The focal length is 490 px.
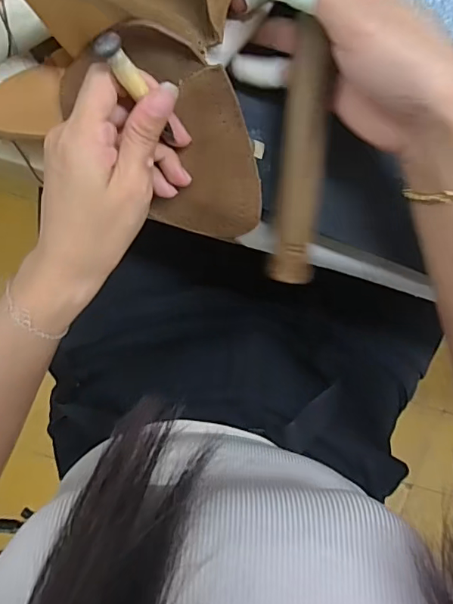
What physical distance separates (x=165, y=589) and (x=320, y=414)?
0.216m

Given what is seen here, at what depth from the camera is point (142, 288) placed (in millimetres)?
530

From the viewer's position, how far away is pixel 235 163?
11.70 inches

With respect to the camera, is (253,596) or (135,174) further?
(135,174)

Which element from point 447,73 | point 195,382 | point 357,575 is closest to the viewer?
point 447,73

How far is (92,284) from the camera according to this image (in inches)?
10.75

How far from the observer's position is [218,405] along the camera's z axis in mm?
392

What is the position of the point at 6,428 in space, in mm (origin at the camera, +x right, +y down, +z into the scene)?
(-141, 78, 320)

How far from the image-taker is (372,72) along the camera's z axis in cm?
21.6

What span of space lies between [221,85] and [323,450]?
0.930ft

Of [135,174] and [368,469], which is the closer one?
[135,174]

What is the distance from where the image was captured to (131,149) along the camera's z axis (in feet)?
0.802

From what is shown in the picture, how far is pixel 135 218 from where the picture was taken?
256mm

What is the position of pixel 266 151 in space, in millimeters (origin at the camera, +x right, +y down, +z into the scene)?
(26, -98, 304)

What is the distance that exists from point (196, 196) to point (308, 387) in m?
0.187

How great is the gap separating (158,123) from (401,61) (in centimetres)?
12.1

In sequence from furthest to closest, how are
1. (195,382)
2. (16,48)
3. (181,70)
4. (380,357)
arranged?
(380,357)
(195,382)
(16,48)
(181,70)

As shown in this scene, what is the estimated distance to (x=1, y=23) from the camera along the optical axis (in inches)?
11.39

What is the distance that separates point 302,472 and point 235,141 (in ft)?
0.744

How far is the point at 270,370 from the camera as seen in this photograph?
1.328 ft

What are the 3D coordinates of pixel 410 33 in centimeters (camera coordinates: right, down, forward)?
(8.1, -11.8, 20.2)

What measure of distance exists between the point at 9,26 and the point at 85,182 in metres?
0.155
